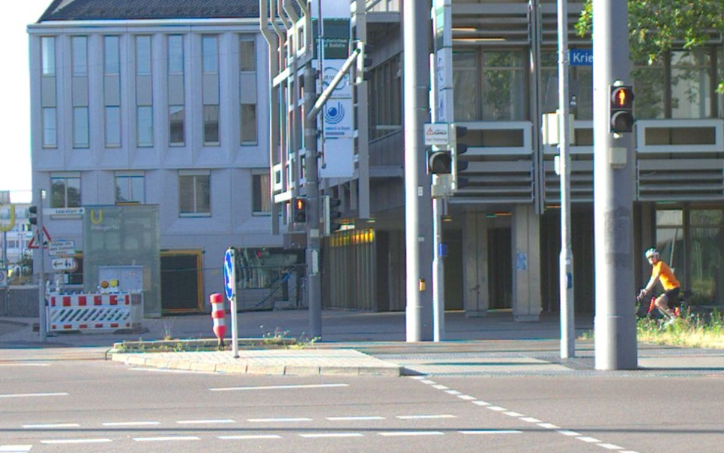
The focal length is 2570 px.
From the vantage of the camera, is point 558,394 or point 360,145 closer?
point 558,394

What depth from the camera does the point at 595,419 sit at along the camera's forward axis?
74.6 feet

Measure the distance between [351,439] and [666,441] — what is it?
99.1 inches

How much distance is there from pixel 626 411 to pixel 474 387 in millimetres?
3127

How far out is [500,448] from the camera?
64.8 feet

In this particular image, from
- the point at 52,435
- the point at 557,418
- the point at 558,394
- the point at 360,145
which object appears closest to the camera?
the point at 52,435

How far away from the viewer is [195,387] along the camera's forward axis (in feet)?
88.5

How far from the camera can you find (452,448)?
19.6 metres

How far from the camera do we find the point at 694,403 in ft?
81.2

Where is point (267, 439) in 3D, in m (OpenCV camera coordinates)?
(-0.75, 1.69, 20.43)

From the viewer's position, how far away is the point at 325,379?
28.0 metres

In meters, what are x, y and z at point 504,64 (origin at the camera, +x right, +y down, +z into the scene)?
(3.69, -4.17, 67.01)

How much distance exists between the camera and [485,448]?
64.4ft

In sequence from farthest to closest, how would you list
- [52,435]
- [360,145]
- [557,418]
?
1. [360,145]
2. [557,418]
3. [52,435]

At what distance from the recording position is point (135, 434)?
69.4 feet

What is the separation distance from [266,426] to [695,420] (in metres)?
3.81

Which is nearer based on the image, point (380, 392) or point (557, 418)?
point (557, 418)

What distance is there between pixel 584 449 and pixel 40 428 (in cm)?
501

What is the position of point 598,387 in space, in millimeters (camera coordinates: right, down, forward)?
(2458, 1666, 26763)

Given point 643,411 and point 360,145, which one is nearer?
point 643,411

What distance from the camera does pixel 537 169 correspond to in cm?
6692

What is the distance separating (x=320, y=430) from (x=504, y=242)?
53.5m

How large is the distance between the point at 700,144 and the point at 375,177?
8915 mm
